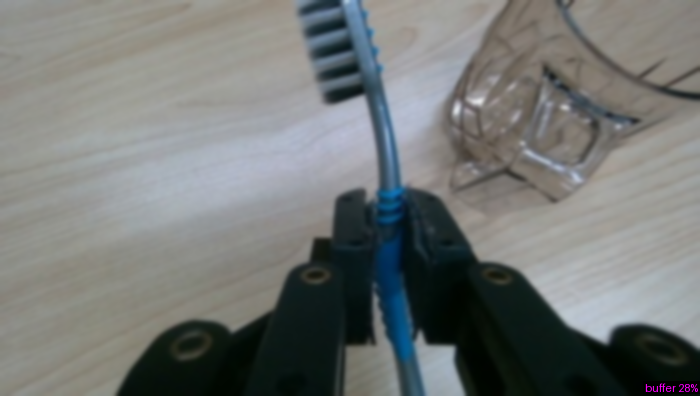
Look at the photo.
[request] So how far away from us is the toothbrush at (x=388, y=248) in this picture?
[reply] Approx. 9.9 centimeters
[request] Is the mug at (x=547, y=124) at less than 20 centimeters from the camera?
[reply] Yep
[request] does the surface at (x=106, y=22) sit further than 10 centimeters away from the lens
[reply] Yep
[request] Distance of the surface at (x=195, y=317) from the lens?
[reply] Approx. 16.8 centimeters
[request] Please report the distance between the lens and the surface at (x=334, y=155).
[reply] Approx. 19.1 centimeters
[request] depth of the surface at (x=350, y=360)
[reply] Approx. 16.9 centimeters
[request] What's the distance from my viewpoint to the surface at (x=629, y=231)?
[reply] Approx. 19.5 centimeters
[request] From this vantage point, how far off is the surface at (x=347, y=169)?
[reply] Approx. 19.0 centimeters
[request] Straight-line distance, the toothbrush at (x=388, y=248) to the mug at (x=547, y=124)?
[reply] Approx. 6.3 centimeters
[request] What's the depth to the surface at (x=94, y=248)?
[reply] Approx. 17.1 centimeters
